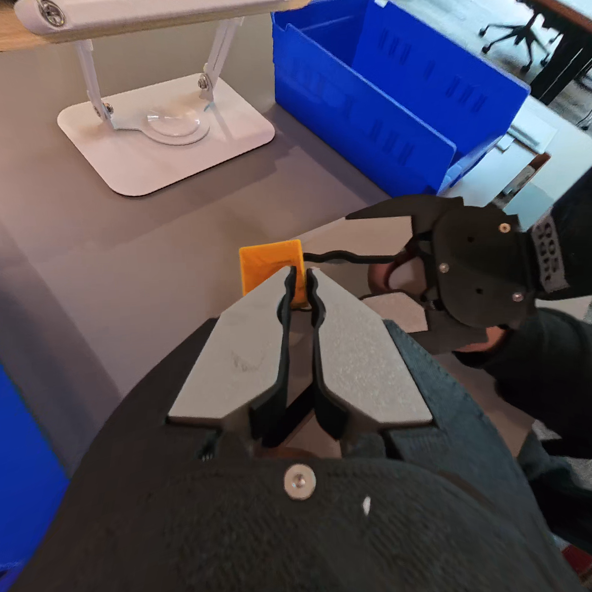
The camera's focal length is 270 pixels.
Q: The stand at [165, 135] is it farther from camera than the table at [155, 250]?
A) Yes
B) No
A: A)
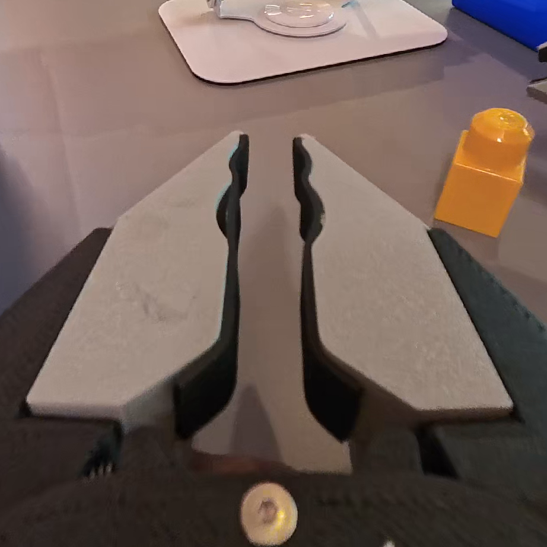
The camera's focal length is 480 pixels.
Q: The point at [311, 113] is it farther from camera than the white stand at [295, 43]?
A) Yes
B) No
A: B)
